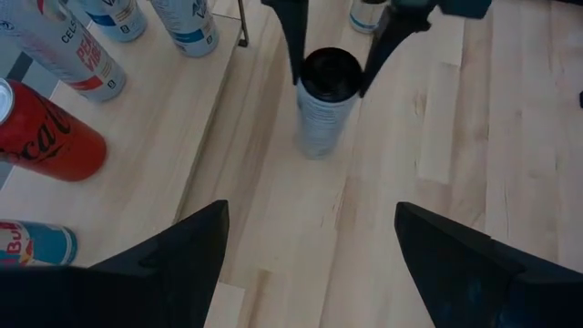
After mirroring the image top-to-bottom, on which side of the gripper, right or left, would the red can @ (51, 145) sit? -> Left
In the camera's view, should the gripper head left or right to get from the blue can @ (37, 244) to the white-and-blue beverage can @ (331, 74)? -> Right
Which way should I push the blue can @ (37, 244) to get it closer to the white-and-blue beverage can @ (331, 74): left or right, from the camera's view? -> Right
